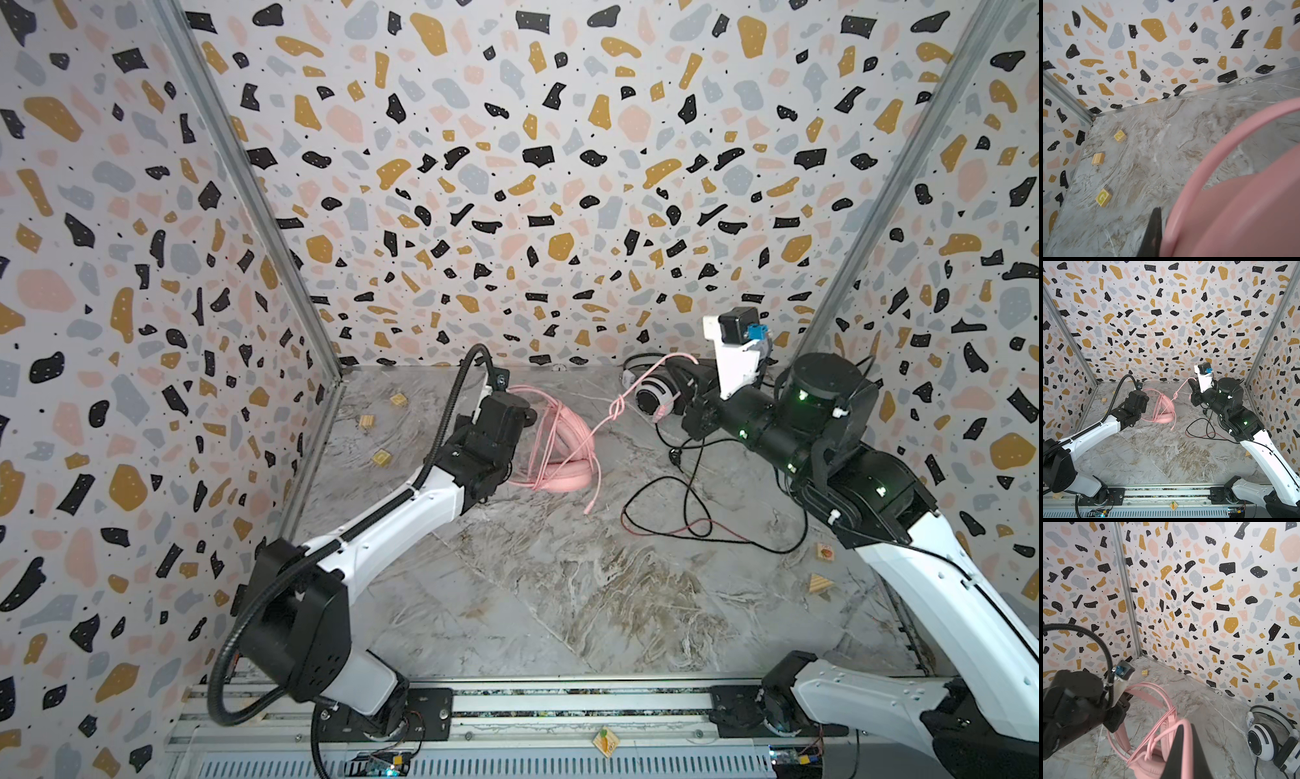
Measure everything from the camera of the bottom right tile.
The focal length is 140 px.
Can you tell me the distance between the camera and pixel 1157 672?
0.838m

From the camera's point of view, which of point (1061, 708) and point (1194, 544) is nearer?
point (1061, 708)

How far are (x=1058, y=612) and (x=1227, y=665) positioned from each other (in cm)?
74.7

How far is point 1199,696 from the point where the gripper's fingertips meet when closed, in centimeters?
62.6

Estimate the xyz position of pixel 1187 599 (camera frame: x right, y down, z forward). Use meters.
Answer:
(0.072, -0.205, 0.619)

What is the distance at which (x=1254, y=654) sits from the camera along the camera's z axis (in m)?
0.531

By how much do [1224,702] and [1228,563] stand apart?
53.1 cm

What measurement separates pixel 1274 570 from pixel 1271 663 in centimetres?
29.9

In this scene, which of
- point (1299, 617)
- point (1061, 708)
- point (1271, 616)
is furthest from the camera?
point (1271, 616)

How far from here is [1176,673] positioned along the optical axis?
820 millimetres

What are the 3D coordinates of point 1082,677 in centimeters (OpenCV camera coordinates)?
(-14.7, 4.2, 25.8)

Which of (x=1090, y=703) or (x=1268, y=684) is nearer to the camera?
(x=1090, y=703)

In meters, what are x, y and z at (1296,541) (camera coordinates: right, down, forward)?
(0.325, -0.264, 0.340)

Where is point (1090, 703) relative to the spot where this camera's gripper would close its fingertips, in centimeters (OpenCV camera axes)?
(-13.1, 2.6, 14.1)

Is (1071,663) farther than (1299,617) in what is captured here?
Yes

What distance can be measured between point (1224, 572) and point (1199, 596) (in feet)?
0.423

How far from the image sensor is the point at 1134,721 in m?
0.607

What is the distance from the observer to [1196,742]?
7.5 cm

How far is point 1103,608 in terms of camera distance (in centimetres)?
76.9

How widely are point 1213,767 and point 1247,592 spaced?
550 millimetres

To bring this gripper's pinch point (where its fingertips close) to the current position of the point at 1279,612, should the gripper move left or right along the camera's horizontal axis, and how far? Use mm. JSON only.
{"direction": "right", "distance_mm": 334}

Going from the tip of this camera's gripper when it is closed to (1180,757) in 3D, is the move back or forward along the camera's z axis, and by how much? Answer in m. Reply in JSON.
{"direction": "back", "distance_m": 0.027}

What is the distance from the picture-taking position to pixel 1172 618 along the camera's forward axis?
28.41 inches

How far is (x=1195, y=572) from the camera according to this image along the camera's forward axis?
0.545 metres

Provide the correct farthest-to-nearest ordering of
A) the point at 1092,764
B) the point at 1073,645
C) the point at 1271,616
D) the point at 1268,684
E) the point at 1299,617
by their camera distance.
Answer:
the point at 1073,645, the point at 1268,684, the point at 1092,764, the point at 1271,616, the point at 1299,617

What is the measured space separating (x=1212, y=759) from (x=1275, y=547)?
2.089ft

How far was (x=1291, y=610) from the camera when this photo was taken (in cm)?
40.1
